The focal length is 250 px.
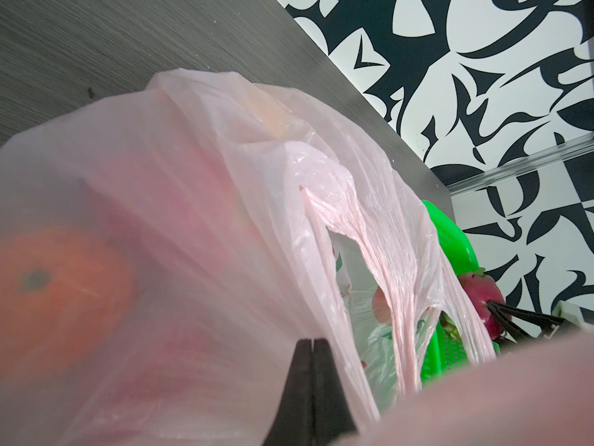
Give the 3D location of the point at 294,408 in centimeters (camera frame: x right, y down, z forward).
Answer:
(0.0, 4.5, 6.6)

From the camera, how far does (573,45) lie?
462 mm

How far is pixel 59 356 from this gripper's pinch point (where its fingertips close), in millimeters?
155

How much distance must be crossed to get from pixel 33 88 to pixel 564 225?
1.035 m

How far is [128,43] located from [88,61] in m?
0.044

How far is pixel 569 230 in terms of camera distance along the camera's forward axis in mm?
633

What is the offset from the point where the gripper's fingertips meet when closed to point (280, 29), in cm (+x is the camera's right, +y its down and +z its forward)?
(-3.1, -34.8, 30.9)

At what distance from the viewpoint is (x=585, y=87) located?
533mm

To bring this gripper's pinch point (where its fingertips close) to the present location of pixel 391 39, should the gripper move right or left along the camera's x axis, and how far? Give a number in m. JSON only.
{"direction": "right", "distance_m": 0.191}

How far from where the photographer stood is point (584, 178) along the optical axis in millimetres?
636

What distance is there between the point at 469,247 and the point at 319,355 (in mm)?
519

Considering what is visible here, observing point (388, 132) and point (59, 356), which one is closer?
point (59, 356)

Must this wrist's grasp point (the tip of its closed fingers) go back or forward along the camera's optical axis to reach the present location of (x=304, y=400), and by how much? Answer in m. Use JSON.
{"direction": "back", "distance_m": 0.028}

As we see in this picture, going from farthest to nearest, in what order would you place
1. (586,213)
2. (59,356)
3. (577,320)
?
1. (586,213)
2. (577,320)
3. (59,356)

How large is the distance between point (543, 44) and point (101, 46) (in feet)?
2.453

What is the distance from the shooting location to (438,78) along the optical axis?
552 mm

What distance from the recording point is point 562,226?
647 millimetres

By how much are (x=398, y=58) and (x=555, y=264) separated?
65.7cm

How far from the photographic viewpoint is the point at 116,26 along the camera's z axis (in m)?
0.230

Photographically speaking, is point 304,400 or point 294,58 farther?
point 294,58

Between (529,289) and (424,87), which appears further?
(529,289)

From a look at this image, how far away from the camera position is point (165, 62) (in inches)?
9.97

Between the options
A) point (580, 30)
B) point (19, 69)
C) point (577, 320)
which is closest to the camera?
point (19, 69)

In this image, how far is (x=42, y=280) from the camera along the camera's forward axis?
0.512 feet

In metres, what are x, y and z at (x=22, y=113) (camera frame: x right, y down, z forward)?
(-0.185, -0.069, 0.176)

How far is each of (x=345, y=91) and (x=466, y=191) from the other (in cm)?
63.9

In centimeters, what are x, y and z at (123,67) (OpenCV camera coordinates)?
(-15.4, -13.0, 22.5)
